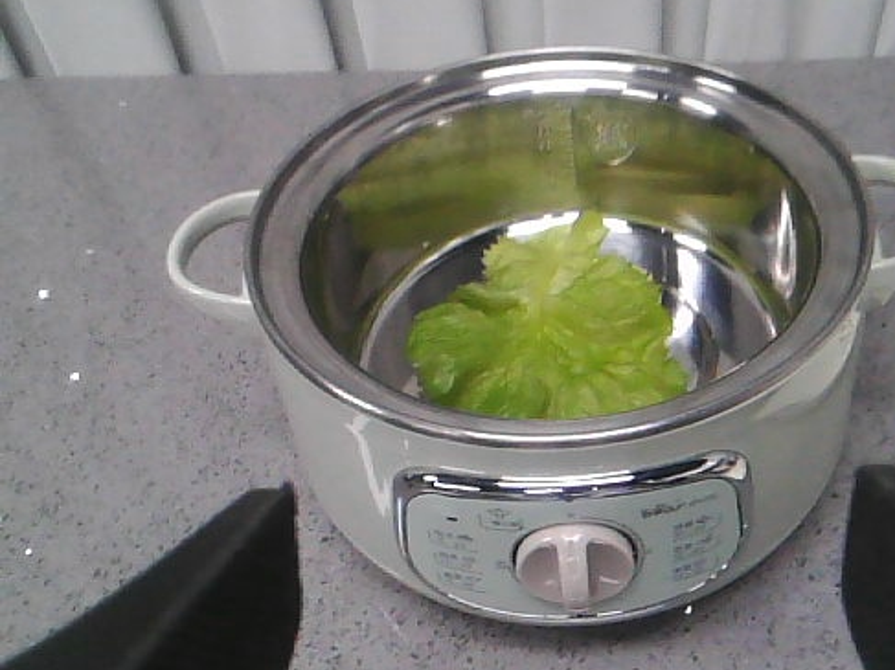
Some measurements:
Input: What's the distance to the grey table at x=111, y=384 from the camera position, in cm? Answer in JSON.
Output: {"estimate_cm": 47.9}
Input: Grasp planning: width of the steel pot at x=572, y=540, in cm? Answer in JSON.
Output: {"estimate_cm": 24.8}
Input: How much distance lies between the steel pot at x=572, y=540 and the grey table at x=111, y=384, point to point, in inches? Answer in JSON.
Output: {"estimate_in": 12.3}
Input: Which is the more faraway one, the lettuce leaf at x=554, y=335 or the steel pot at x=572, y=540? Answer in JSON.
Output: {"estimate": "lettuce leaf"}
